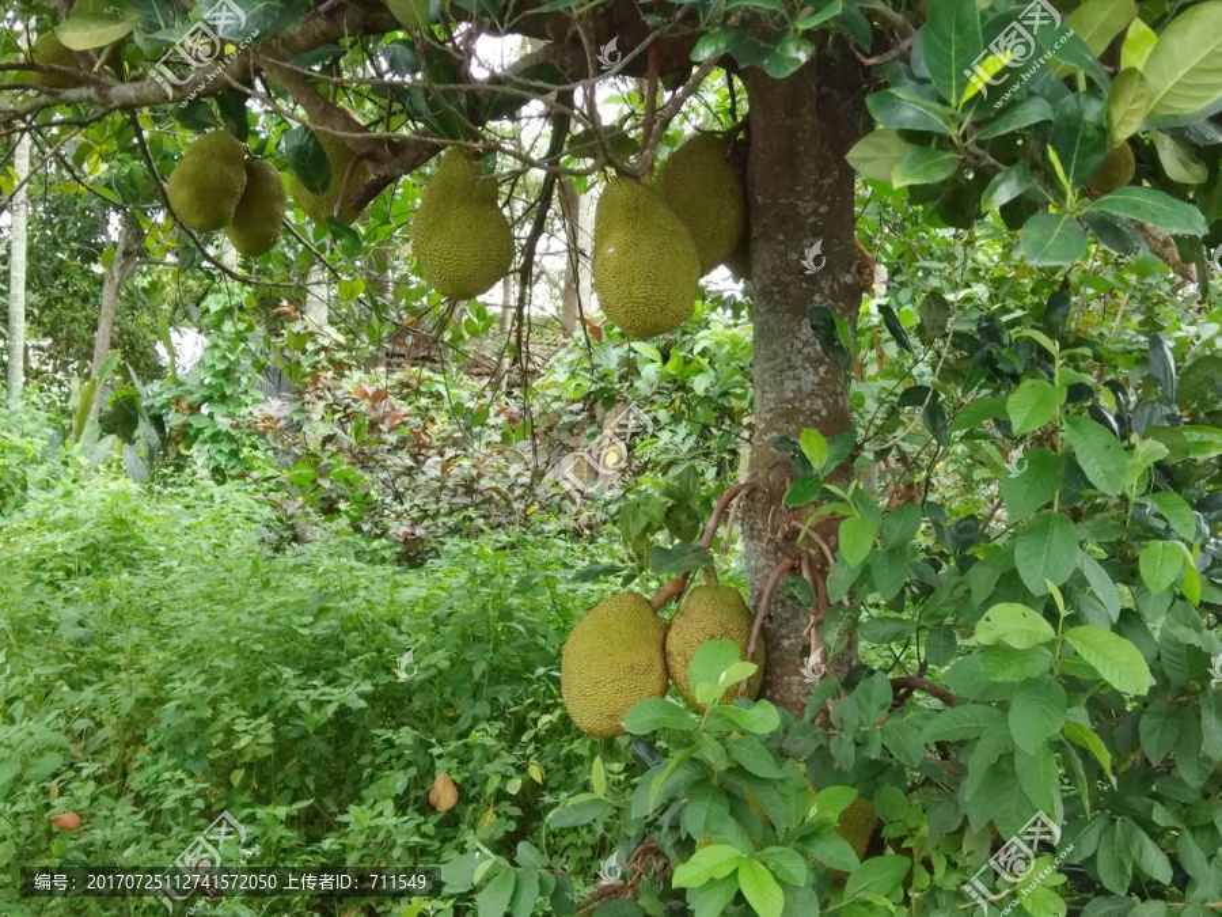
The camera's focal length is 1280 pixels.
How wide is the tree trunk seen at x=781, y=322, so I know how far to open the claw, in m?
0.20

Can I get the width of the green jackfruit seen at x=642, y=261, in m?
0.22

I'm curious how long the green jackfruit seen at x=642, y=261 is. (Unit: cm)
33

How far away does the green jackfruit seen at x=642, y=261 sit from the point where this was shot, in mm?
2669

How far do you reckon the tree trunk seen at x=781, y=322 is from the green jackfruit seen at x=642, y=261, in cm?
37

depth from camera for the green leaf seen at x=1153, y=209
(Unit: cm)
173

